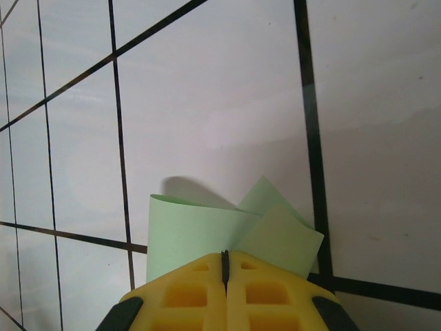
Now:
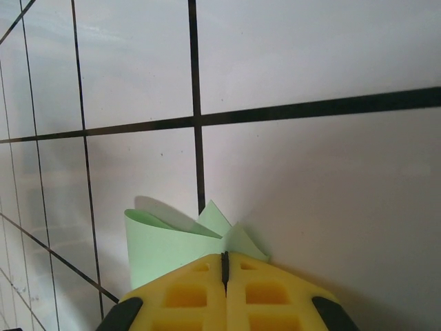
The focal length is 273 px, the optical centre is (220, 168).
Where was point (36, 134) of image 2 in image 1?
[16, 222]
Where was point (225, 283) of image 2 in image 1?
on the gripper
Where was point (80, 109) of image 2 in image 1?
[52, 213]
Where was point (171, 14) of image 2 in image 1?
[111, 170]
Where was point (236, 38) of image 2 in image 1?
[147, 200]
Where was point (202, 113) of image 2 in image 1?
[132, 242]
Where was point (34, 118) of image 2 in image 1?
[14, 208]
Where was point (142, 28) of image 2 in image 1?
[94, 172]
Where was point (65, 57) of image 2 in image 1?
[41, 170]
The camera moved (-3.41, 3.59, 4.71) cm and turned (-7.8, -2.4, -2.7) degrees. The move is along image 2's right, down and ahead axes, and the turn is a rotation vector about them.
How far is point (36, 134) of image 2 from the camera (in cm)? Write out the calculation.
In image 1: (16, 222)
Lens distortion: small
Corrected for the turn = (16, 222) rotated by (7.8, 2.4, 2.7) degrees = (35, 174)
Disparity in y = 174 - 134 = 40 px
Pixels from centre = 174 - 168 = 6 px
Depth = (focal length * move down - pixels from centre * move ahead) / disparity = (273 * 3.59 - 6 * 4.71) / 40 = (980.07 - 28.26) / 40 = 951.81 / 40 = 23.8 cm
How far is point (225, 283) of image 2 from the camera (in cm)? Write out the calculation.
In image 1: it moves with the camera, so can't triangulate
Depth by eye ~ 6.9 cm
